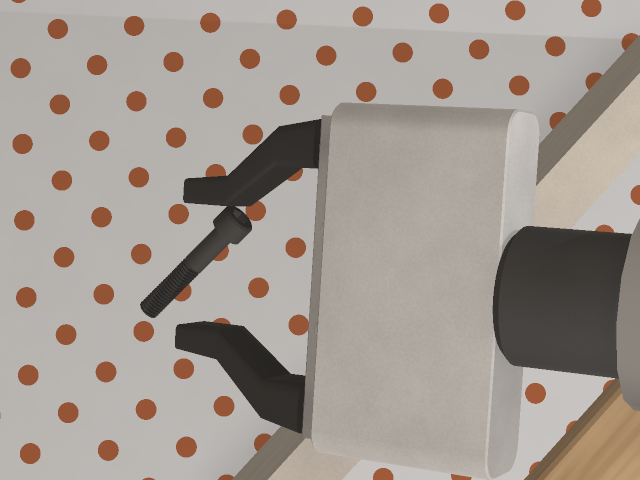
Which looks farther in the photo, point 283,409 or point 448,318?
point 283,409

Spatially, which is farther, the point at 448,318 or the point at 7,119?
the point at 7,119

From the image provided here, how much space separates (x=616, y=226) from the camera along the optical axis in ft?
4.446

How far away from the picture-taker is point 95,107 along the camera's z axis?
4.478ft

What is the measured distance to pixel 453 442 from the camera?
46.3 cm

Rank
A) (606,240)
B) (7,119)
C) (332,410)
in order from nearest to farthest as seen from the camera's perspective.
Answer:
1. (606,240)
2. (332,410)
3. (7,119)

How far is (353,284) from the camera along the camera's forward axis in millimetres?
478

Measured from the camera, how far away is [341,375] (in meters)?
0.480

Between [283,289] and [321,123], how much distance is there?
86.7cm

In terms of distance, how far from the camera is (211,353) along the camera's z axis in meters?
0.509

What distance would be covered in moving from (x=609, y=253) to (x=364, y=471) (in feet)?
3.032

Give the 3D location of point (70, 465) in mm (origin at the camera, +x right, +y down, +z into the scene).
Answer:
(-231, 209, 1338)

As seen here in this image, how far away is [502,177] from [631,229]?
36.67 inches

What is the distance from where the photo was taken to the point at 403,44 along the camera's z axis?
136.9 centimetres

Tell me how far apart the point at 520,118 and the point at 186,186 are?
0.408 ft

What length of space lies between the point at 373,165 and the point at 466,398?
0.268 ft

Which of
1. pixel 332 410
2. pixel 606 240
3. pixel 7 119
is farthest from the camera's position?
pixel 7 119

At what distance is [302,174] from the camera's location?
1.359 metres

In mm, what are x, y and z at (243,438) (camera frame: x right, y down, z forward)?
(-71, 184, 1340)

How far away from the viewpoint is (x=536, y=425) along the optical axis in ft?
4.397

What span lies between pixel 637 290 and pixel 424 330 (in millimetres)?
76

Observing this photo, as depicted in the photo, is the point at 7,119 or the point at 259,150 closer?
the point at 259,150

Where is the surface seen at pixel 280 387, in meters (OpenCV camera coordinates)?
(-0.014, 0.051, 0.494)
